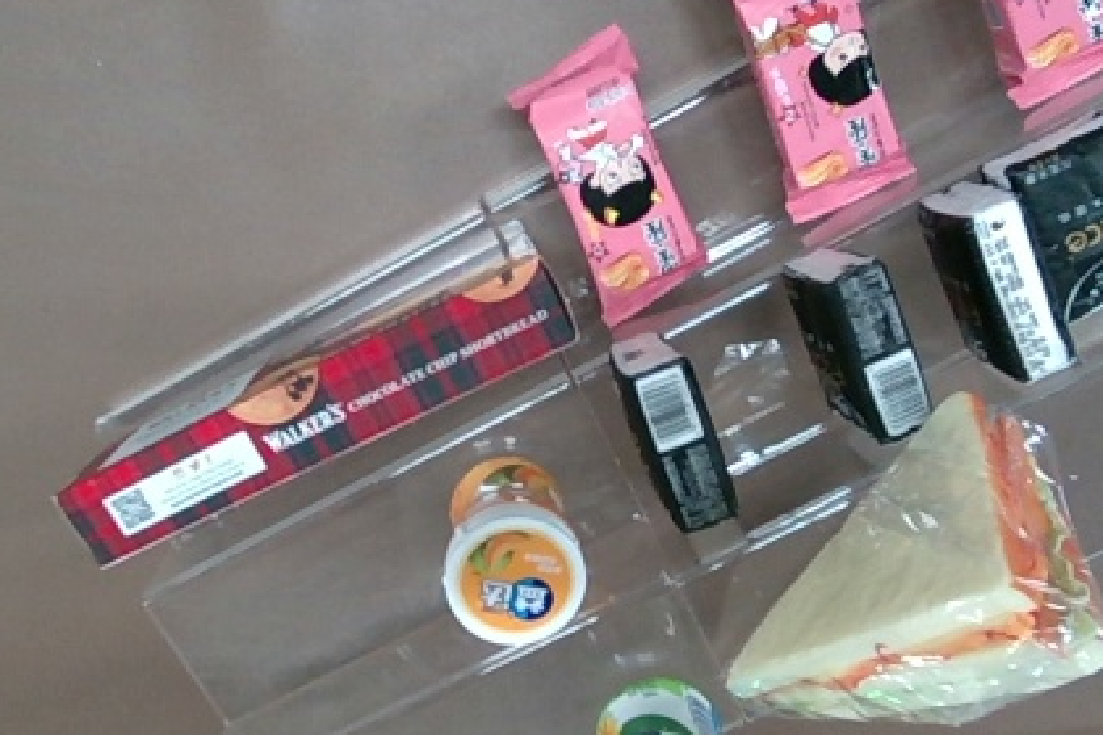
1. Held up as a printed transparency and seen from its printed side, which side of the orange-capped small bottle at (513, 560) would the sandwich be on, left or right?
Right.
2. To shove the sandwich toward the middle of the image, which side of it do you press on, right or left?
Right.
